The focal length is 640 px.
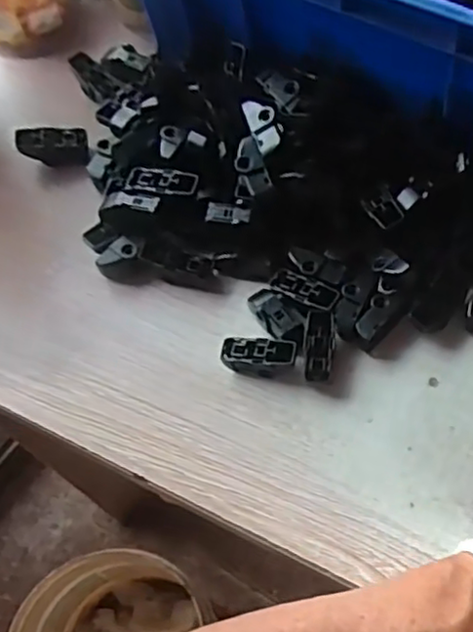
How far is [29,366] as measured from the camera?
1.460ft

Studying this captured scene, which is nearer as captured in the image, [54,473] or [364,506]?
[364,506]

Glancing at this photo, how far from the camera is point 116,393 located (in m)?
0.43

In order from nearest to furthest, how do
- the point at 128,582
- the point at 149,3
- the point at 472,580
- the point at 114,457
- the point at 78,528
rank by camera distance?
the point at 472,580
the point at 114,457
the point at 149,3
the point at 128,582
the point at 78,528

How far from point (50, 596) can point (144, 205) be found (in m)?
0.66

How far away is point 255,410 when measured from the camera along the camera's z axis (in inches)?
16.01

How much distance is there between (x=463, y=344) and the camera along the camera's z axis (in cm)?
40.9

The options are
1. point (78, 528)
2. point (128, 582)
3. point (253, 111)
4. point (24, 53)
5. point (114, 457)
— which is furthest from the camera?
point (78, 528)

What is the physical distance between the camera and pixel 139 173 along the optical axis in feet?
1.56

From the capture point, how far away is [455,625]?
0.892 ft

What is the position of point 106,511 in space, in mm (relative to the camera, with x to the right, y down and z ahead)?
(-230, 353, 1164)

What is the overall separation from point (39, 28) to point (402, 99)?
296 mm

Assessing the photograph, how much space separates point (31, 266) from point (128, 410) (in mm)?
130

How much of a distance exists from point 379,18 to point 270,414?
0.24 meters

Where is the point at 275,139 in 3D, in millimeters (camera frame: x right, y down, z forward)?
(28, -105, 436)

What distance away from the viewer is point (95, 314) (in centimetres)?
46.2

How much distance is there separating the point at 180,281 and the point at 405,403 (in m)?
0.17

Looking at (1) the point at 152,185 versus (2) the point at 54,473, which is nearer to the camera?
(1) the point at 152,185

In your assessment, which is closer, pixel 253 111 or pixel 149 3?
pixel 253 111

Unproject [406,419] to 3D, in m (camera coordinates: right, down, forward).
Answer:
(0.106, 0.064, 0.389)

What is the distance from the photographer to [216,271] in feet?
1.50

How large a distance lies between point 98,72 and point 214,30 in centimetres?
10.6

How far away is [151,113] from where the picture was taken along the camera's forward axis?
0.50 m
